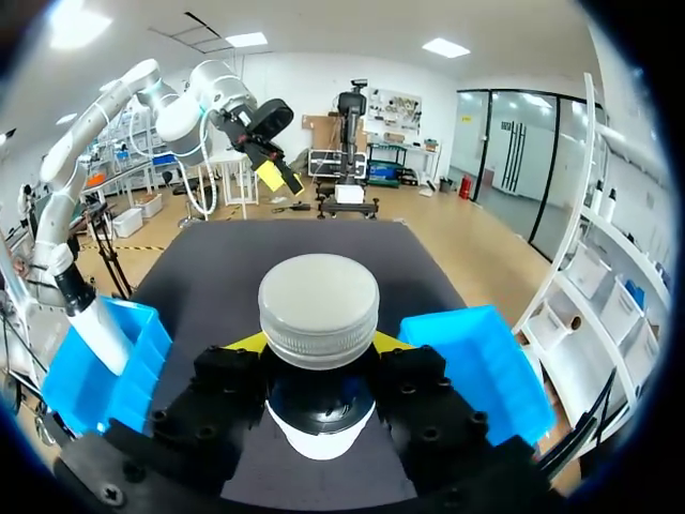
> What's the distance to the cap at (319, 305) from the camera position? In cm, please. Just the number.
7.4
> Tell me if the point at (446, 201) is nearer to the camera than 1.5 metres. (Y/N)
N
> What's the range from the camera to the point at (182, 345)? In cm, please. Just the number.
27.3
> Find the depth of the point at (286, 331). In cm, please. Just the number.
6.7
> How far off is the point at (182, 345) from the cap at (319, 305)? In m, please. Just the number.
0.326
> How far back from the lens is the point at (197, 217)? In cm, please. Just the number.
232.1
